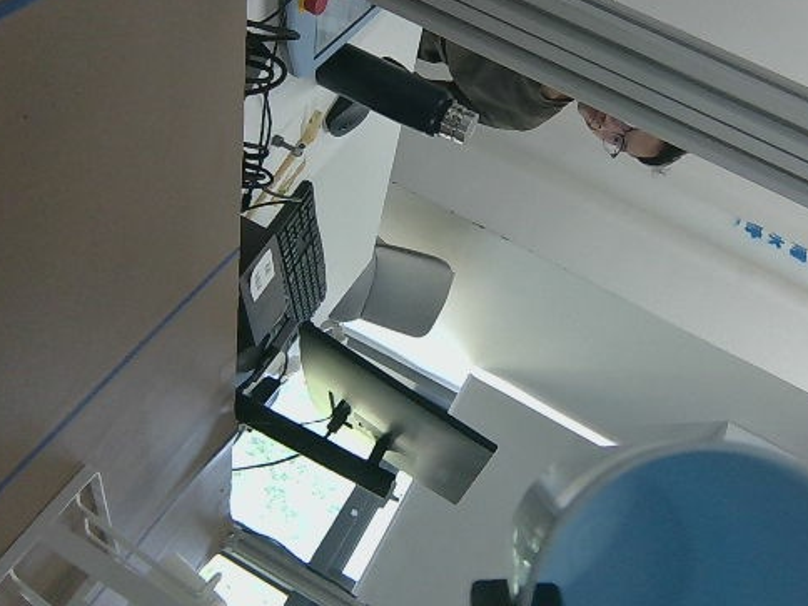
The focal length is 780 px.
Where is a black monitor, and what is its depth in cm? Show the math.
Pixel: (409, 429)
Endpoints: (303, 366), (475, 478)
Span in pixels = √((475 − 303)² + (478 − 366)²) = 205 px
Actual span ≈ 31.2 cm
Distance from the camera = focal length × actual span / span in pixels = 780 × 31.2 / 205 = 118.7 cm
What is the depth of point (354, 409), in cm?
121.9
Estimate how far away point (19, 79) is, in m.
0.432
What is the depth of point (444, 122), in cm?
104.4
